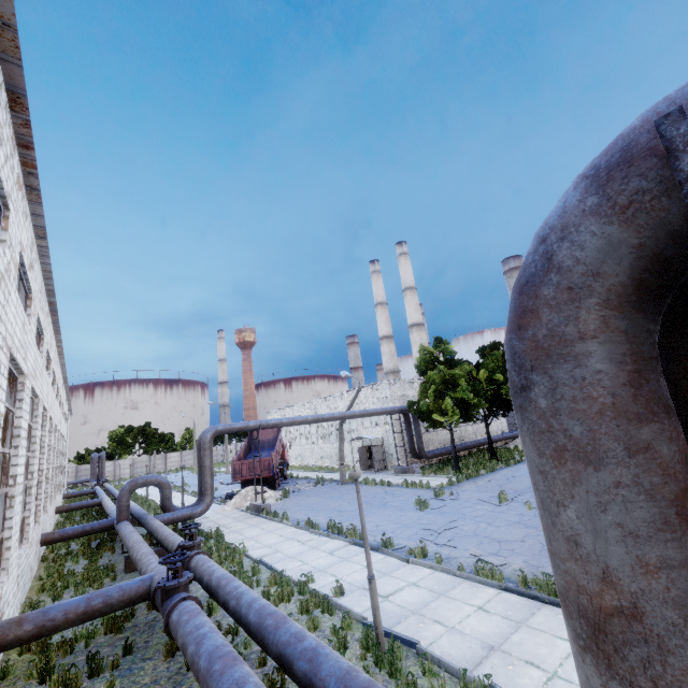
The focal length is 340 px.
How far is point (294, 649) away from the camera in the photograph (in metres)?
5.11

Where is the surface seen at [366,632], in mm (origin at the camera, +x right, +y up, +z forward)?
(433, -5674, 6762)

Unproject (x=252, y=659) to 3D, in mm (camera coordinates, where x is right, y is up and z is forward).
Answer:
(-1868, -6413, 6992)

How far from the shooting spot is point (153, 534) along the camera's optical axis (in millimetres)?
14281

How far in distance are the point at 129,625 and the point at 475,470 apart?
848 inches

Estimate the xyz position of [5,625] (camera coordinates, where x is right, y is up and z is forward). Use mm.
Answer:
(-7095, -5899, 7219)

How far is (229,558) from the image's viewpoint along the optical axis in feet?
41.3

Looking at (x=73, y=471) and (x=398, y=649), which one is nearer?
(x=398, y=649)

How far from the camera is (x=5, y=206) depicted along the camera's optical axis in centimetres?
693

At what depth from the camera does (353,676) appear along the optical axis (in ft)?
14.1

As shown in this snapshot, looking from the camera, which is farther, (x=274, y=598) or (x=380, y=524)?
(x=380, y=524)

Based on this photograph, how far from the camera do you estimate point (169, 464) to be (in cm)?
7044

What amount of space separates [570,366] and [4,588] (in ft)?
42.2

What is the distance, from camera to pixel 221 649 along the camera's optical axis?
5219 mm

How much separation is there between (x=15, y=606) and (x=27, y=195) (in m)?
11.6

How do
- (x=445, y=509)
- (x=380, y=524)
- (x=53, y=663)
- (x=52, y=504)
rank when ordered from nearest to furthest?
(x=53, y=663) → (x=380, y=524) → (x=445, y=509) → (x=52, y=504)

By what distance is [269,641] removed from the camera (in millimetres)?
5602

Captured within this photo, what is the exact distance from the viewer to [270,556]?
1288 centimetres

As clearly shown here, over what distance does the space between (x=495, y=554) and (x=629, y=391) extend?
1161 cm

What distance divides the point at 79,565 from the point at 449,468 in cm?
2379

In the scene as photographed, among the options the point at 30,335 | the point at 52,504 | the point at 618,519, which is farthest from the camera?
the point at 52,504

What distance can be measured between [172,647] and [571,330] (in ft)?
33.1

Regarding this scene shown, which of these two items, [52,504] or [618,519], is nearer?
[618,519]
